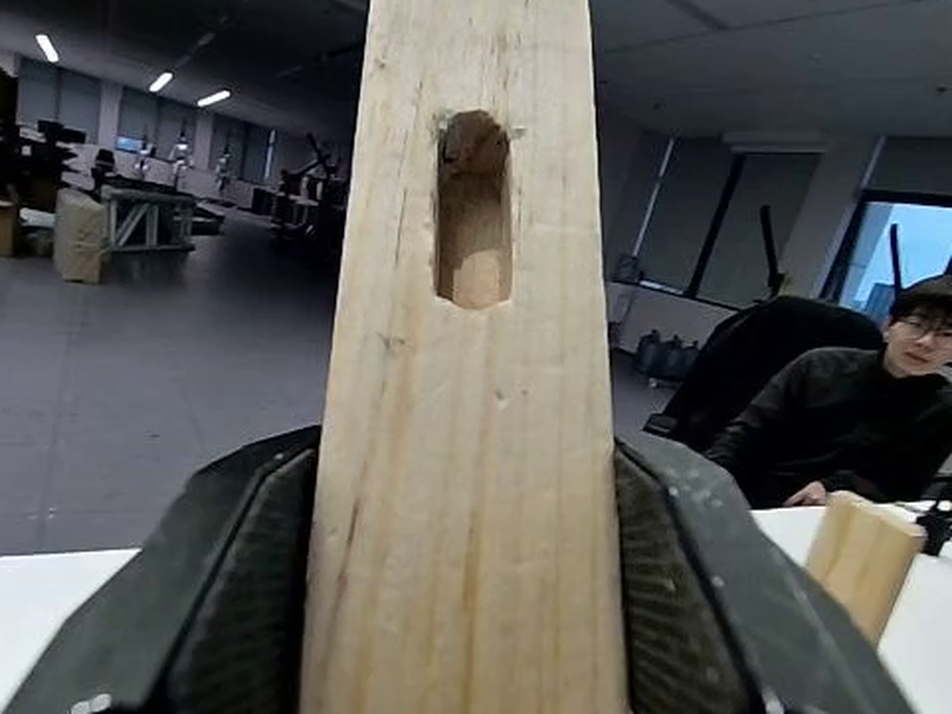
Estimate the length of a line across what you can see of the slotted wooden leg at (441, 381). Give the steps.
Actual size ≈ 3.7 cm
Edge pixels: (329, 381), (606, 381)
Size in the image = 606 − 329 = 277 px
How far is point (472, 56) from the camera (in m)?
0.097
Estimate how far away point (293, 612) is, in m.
0.072
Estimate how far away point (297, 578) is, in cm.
7.4
